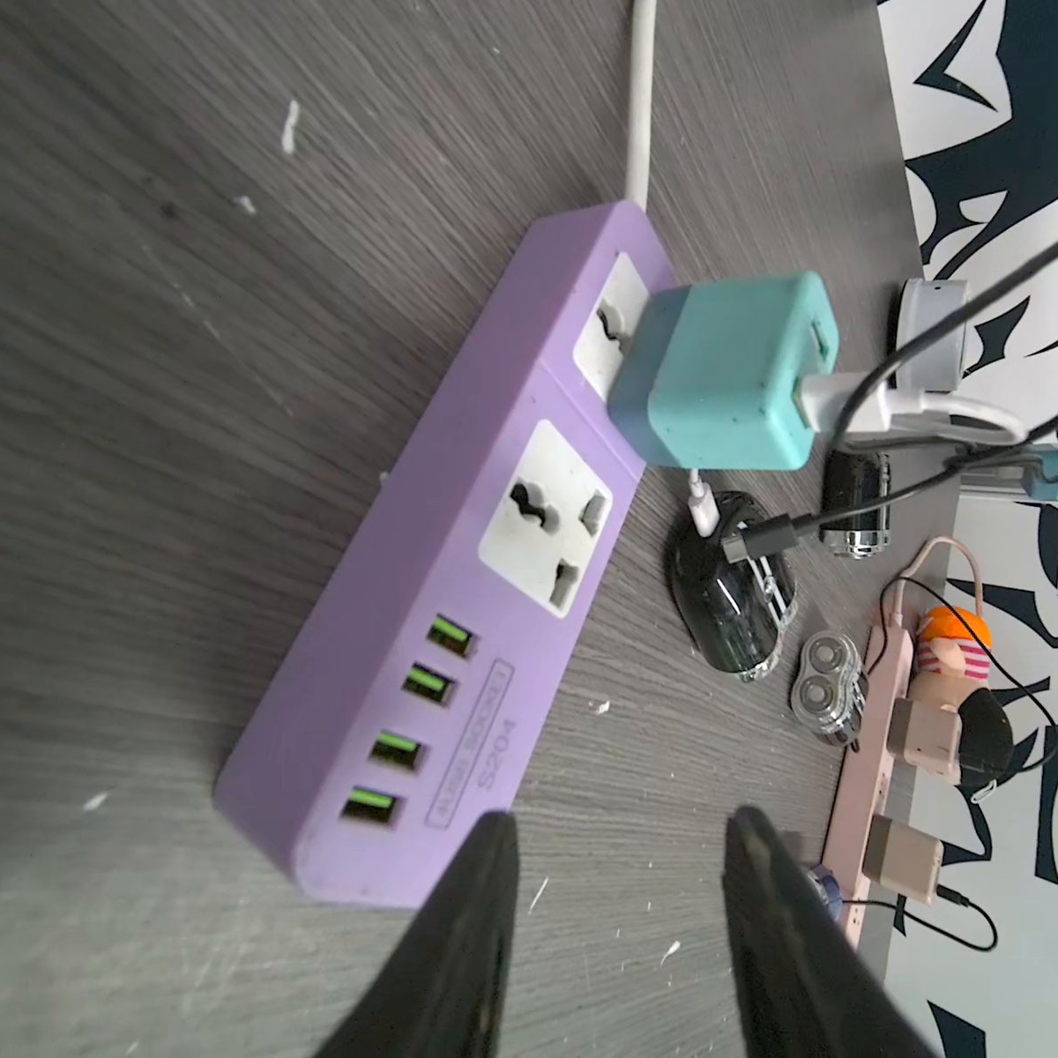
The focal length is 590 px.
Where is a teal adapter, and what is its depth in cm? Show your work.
Position in the image: (733, 339)
Edges: (618, 368), (830, 371)
Span in the image = √((830 - 618)² + (371 - 368)²) = 212 px
Real span ≈ 5.1 cm
Depth = focal length · real span / span in the image = 590 · 5.1 / 212 = 14.2 cm
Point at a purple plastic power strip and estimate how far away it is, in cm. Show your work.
Position in the image: (411, 575)
Edges: (305, 893), (666, 257)
Span in the image = √((666 - 305)² + (893 - 257)²) = 731 px
Real span ≈ 15.5 cm
Depth = focal length · real span / span in the image = 590 · 15.5 / 731 = 12.5 cm
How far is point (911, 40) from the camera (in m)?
0.438
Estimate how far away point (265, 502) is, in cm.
11.6
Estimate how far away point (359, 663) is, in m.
0.109
